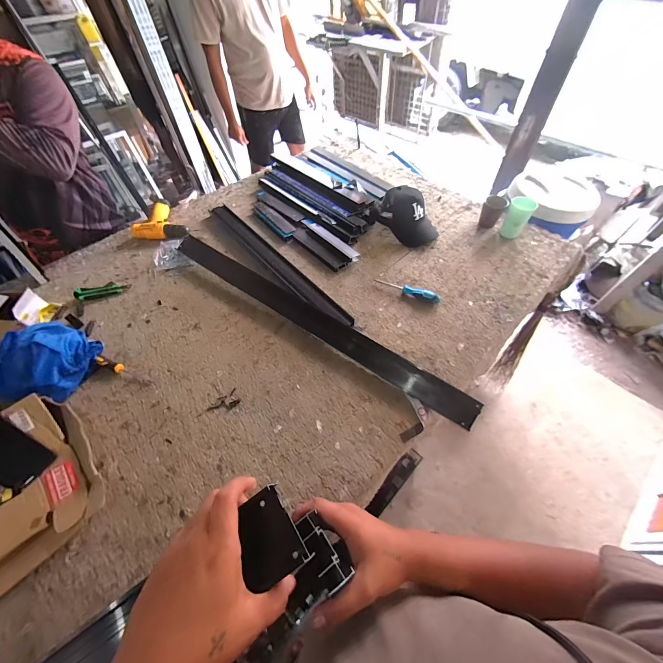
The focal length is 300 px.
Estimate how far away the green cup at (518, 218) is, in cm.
99.8
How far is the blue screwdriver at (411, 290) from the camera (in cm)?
91.9
